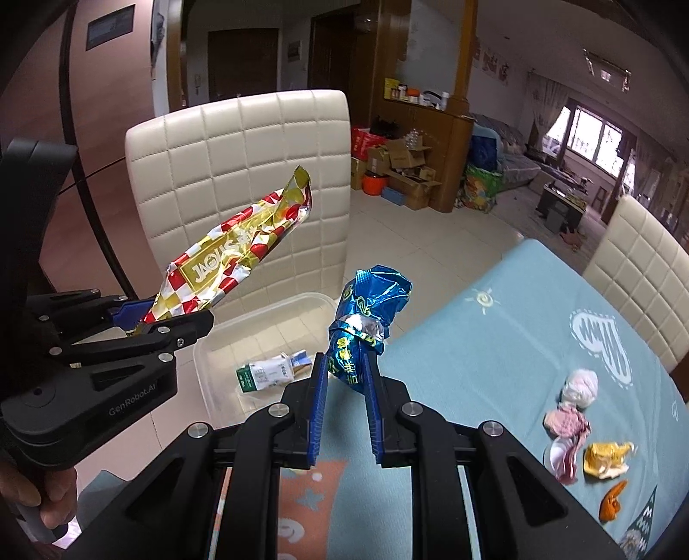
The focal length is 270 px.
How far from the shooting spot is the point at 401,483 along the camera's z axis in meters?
0.16

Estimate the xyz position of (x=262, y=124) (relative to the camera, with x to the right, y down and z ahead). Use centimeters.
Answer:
(-13.2, -27.4, 35.4)

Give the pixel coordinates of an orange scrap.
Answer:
(614, 504)

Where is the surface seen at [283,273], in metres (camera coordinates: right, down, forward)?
(-0.129, -0.042, 0.554)

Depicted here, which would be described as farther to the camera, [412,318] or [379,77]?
[379,77]

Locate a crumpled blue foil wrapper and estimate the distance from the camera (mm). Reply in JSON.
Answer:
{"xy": [366, 315], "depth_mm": 141}

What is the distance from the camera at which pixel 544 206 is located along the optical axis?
2336 mm

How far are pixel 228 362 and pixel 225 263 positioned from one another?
0.44 metres

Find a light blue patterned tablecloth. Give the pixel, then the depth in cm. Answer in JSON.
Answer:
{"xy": [495, 366], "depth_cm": 23.2}

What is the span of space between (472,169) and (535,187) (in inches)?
88.86

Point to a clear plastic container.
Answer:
(207, 371)

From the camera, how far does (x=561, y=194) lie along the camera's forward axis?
212.5 centimetres

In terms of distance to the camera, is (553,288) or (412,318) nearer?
(553,288)

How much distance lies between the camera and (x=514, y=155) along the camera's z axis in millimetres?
3260

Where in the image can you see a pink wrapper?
(566, 427)

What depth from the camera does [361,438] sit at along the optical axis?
184mm

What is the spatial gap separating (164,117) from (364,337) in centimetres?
42.7

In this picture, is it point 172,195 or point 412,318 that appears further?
point 412,318

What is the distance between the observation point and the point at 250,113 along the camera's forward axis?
336 millimetres

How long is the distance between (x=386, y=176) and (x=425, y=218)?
51.6cm

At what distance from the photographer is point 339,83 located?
2492mm

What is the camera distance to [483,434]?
0.06m
